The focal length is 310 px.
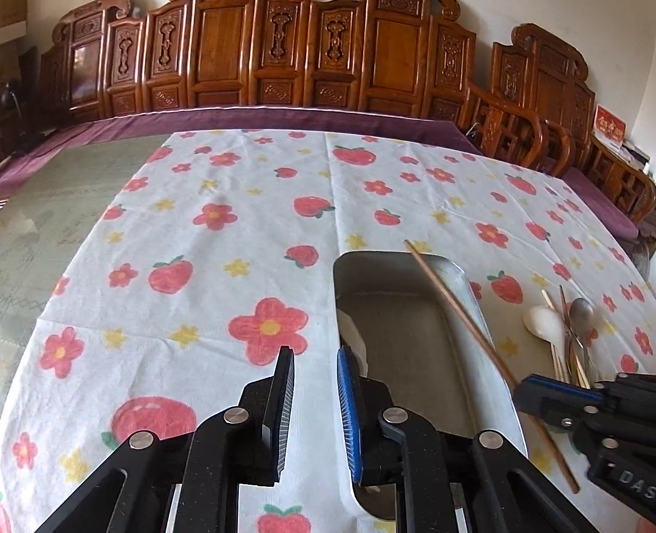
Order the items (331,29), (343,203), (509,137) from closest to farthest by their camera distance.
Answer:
(343,203) → (509,137) → (331,29)

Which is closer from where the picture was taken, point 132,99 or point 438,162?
point 438,162

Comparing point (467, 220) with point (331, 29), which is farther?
point (331, 29)

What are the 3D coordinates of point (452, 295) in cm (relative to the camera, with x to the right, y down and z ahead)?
(11.4, 2.6, 27.0)

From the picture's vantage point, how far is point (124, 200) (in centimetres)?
38.4

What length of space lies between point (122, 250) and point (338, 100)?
3.534 feet

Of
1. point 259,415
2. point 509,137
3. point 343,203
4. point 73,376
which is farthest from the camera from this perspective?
point 509,137

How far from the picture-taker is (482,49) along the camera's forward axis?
1016 mm

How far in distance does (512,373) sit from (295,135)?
1.800 ft

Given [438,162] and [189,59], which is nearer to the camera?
[438,162]

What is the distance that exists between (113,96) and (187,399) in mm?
1463

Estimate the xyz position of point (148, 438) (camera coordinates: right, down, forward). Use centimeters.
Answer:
(-4.7, 4.5, 6.4)

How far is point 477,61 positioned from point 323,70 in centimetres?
69.3

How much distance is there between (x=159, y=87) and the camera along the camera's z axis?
3.360 feet

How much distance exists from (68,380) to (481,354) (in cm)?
35.5

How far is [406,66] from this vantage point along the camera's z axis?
41.21 inches

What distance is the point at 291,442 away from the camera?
196 millimetres

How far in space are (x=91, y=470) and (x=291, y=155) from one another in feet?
1.695

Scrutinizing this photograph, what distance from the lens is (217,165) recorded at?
0.472 meters

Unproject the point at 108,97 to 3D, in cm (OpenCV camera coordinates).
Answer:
(-98.3, -78.2, 100.3)

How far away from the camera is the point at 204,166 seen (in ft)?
1.533

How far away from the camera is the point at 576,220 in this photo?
0.515 meters

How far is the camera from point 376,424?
78 millimetres
